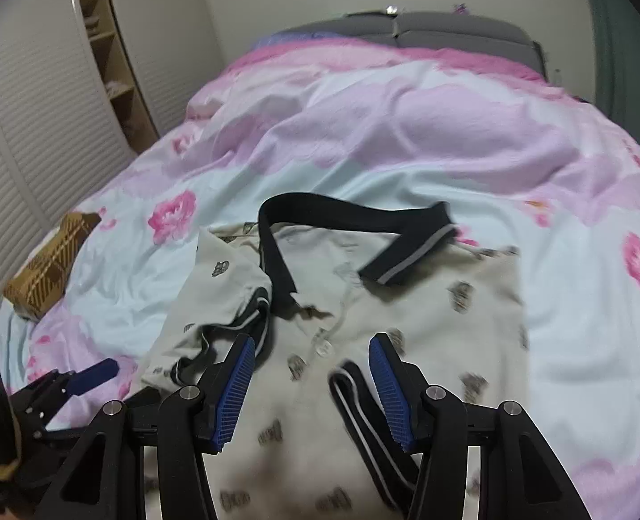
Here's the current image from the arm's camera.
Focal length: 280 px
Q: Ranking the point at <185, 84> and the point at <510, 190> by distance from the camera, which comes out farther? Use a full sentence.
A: Out of the point at <185, 84> and the point at <510, 190>, the one further from the camera is the point at <185, 84>.
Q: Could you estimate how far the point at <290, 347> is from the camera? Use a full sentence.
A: The camera is separated from the point at <290, 347> by 203 mm.
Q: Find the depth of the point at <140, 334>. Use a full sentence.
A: From where the picture was taken, the point at <140, 334> is about 234 mm away.
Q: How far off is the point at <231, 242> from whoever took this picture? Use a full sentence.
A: The photo places the point at <231, 242> at a depth of 279 mm.
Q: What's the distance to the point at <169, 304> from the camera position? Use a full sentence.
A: The distance from the camera to the point at <169, 304> comes out to 250 mm.
